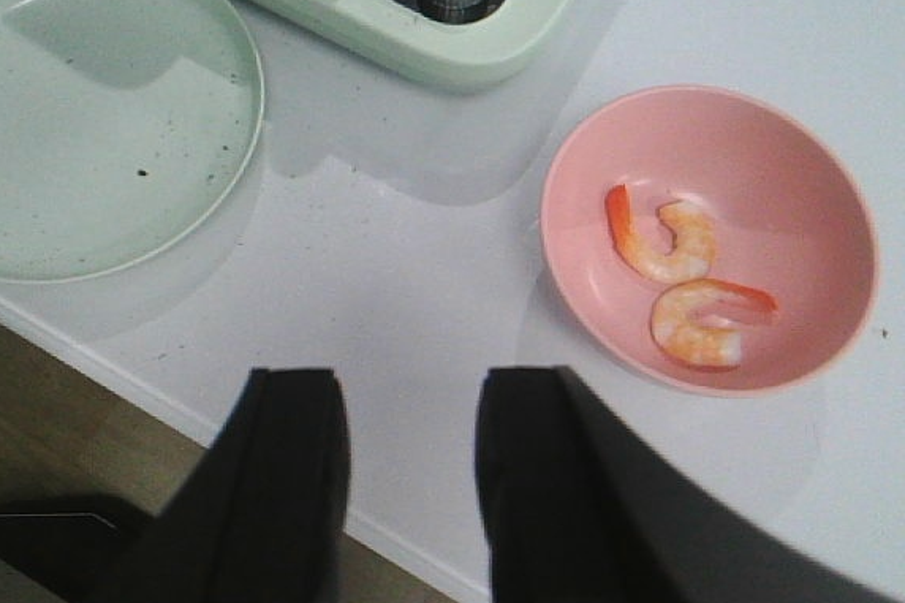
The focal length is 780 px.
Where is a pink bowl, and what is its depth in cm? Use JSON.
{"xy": [795, 233], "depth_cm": 34.7}
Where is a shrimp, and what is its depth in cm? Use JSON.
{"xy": [695, 344], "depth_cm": 33.7}
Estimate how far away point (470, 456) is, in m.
0.34
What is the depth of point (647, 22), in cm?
42.6
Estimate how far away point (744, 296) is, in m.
0.35
